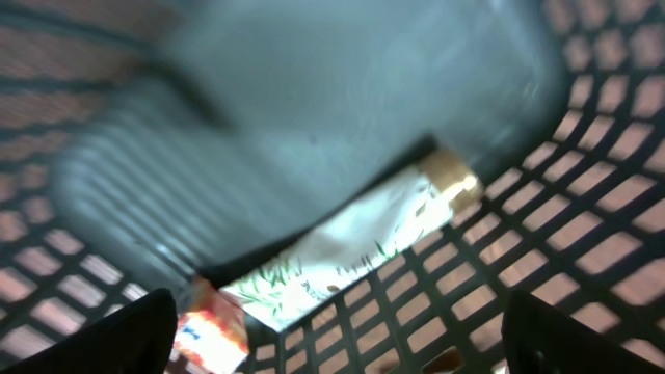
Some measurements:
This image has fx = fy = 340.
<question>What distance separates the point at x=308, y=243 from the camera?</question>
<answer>~26.8 centimeters.</answer>
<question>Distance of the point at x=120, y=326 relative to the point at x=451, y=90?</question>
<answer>~24.9 centimeters.</answer>
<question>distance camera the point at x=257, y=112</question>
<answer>~24.6 centimeters.</answer>
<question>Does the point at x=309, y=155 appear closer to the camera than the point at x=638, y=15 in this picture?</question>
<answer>No.</answer>
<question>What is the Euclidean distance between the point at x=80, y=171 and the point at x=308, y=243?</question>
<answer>~17.6 centimeters.</answer>
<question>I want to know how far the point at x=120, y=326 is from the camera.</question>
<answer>~7.2 centimeters.</answer>
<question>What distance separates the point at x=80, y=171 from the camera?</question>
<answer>~24.6 centimeters.</answer>
